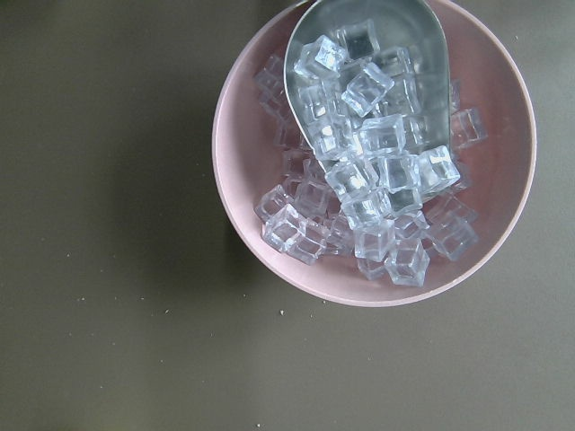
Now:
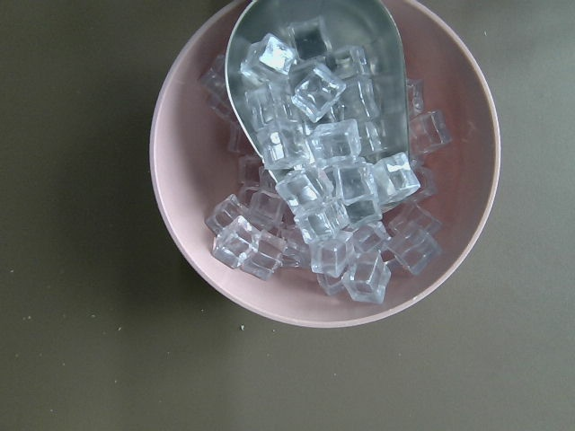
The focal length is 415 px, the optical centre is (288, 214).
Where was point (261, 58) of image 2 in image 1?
[316, 58]
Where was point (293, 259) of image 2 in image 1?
[335, 246]
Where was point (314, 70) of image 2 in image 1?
[364, 69]
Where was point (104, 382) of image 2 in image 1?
[151, 362]
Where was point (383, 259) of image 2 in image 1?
[423, 245]
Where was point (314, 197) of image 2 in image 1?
[360, 185]
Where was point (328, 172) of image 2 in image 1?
[373, 163]
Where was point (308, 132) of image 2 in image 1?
[355, 126]
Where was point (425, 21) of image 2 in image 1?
[466, 24]
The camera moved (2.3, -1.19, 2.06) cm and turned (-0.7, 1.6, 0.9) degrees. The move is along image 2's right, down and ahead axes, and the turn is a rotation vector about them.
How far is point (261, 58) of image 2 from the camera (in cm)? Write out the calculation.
Match in image 1: (316, 58)
Lens distortion: small
Without the rotation = (316, 58) rotated by (0.7, -1.6, -0.9) degrees = (302, 52)
Parallax in x = 302 - 261 = 41 px
Pixels from centre = 302 - 288 = 14 px
Depth = (focal length × move right - pixels from centre × move ahead) / parallax = (415 × 2.3 - 14 × 2.06) / 41 = (954.5 - 28.84) / 41 = 925.66 / 41 = 22.6 cm
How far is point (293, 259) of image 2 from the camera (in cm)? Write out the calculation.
Match in image 1: (335, 246)
Lens distortion: small
Without the rotation = (335, 246) rotated by (0.7, -1.6, -0.9) degrees = (324, 240)
Parallax in x = 324 - 293 = 31 px
Pixels from centre = 324 - 288 = 36 px
Depth = (focal length × move right - pixels from centre × move ahead) / parallax = (415 × 2.3 - 36 × 2.06) / 31 = (954.5 - 74.16) / 31 = 880.34 / 31 = 28.4 cm
